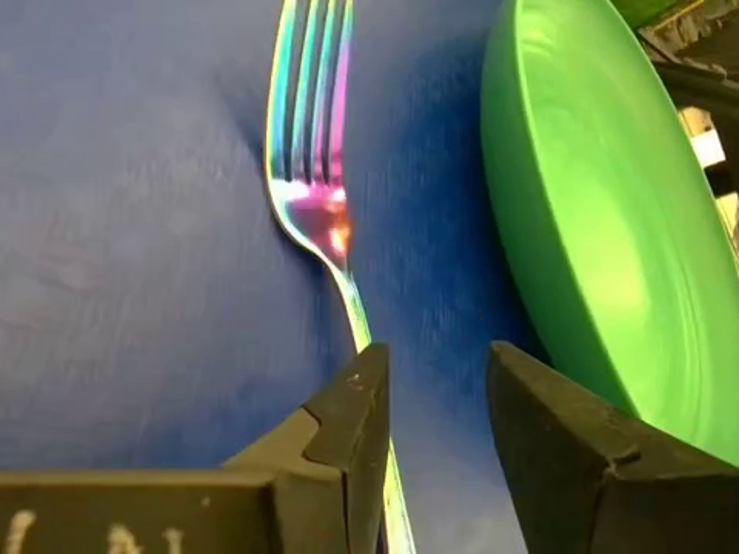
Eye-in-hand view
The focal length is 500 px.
**Of the fork at (314, 183) and the spot at (30, 262), which sits deeper in the scene?**
the fork at (314, 183)

**The plate at (615, 263) — depth (inches)?**
9.7 inches

**Which of these is closer to the viewer: the spot at (51, 245) or the tray at (630, 231)?**
the spot at (51, 245)

**Check whether the distance from the camera to the spot at (193, 245) is below 2 inches. Reply YES or NO.**
NO

**How much is the distance from the tray at (630, 231) to the plate at (615, 263) (inches)?**
1.4 inches

**Roughly how much farther back than the spot at (305, 362) is the spot at (661, 425) (inches)?**
3.7 inches

